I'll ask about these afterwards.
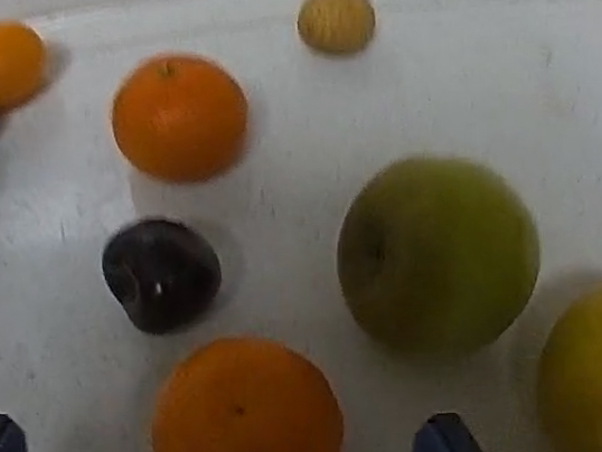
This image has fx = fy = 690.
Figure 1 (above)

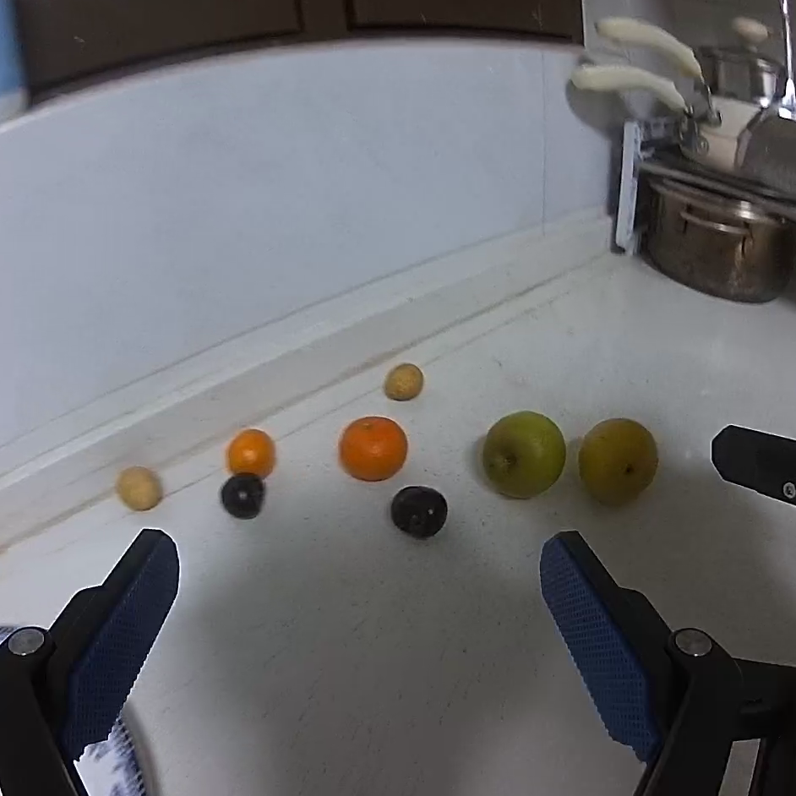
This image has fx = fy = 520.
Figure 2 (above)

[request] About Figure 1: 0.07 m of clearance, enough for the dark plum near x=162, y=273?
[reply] yes
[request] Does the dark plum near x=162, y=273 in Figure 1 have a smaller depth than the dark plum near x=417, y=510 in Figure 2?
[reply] yes
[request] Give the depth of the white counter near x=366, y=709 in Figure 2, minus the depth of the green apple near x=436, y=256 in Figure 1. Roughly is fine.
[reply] 0.06 m
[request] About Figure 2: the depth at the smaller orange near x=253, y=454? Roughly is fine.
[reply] 0.31 m
